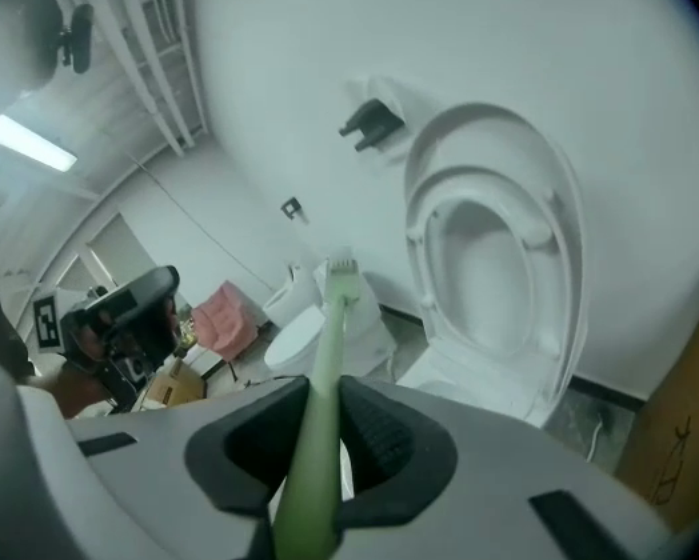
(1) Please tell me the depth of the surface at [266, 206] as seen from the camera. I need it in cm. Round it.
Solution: 238
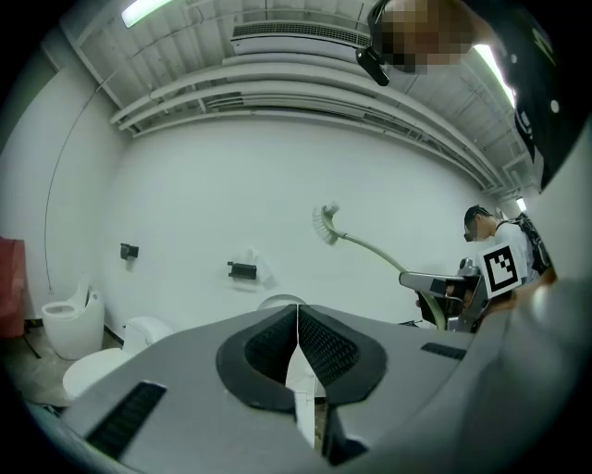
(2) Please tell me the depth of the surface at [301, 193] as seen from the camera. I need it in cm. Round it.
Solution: 103
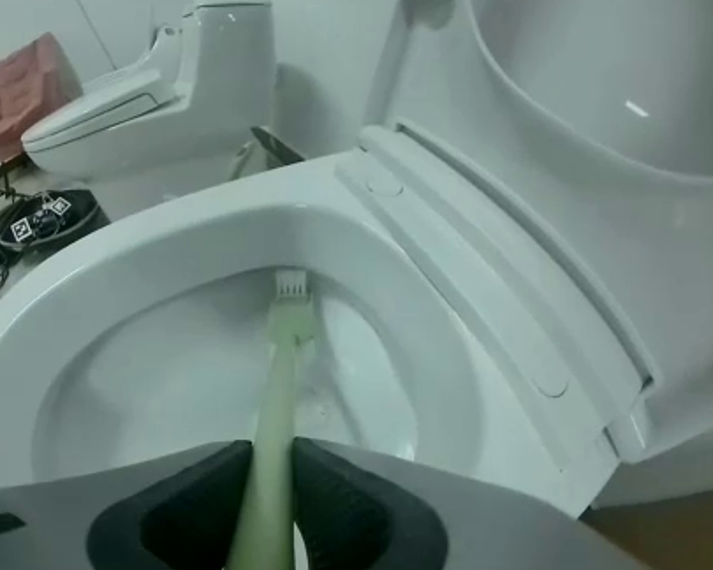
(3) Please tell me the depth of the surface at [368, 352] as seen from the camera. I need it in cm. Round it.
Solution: 31
